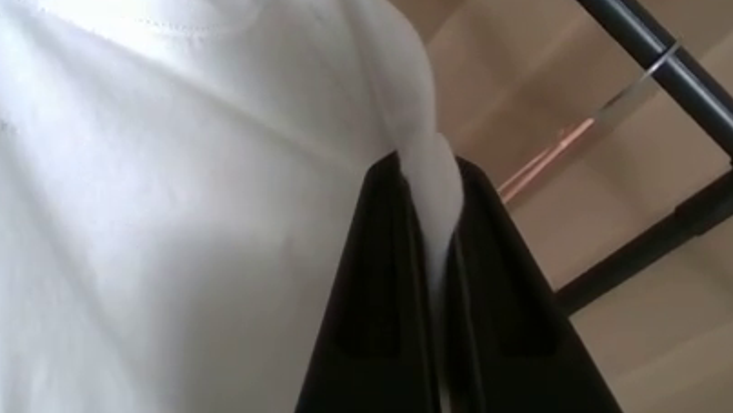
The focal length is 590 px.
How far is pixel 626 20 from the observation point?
31.7cm

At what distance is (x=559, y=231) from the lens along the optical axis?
2.169 ft

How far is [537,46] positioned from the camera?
59.4 centimetres

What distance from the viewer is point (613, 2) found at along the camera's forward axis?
0.32 meters

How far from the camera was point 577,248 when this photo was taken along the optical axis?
65.6cm

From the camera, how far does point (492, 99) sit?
642 millimetres

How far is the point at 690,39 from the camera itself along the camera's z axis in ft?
1.52
